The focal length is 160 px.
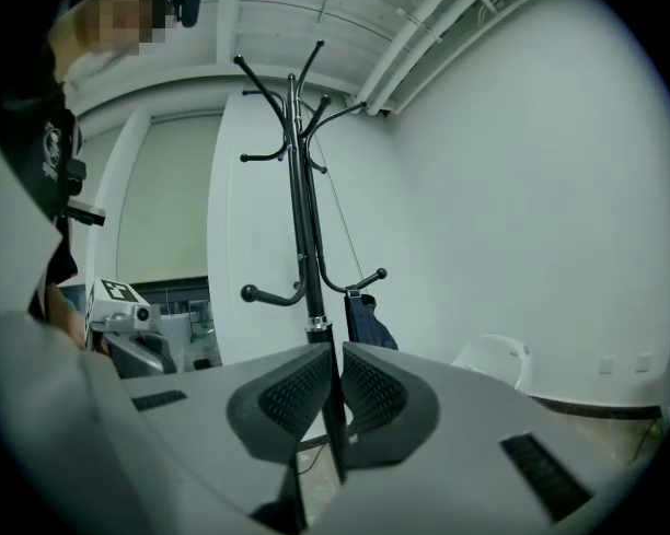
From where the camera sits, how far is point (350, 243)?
3.303 feet

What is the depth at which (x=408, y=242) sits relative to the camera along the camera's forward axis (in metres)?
1.20

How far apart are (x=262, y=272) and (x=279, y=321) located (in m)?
0.26

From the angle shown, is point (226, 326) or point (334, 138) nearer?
point (226, 326)

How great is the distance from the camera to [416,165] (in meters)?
1.23

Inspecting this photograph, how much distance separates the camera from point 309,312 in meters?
0.30

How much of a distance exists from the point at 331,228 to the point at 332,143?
0.69m

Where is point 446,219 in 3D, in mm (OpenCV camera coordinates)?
(851, -364, 1102)

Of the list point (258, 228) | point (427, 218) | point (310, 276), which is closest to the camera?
point (310, 276)

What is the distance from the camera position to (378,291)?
1041 millimetres

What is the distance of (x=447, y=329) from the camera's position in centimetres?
117.1

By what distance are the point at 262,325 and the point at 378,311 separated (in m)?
0.69

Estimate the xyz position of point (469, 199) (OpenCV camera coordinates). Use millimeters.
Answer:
(937, -467, 920)

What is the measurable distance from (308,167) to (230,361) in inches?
35.61

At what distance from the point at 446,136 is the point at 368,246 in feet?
3.62

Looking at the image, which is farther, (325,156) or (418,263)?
(418,263)

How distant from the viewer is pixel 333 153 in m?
1.05

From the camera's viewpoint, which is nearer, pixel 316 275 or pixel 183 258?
pixel 316 275

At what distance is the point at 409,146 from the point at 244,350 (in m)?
1.98

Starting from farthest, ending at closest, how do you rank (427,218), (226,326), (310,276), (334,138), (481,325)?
1. (427,218)
2. (334,138)
3. (481,325)
4. (226,326)
5. (310,276)

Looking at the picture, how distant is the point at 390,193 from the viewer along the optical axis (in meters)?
1.20

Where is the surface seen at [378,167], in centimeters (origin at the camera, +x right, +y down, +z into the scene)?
(35.3, -80.6, 119.5)

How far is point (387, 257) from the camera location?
1.10m
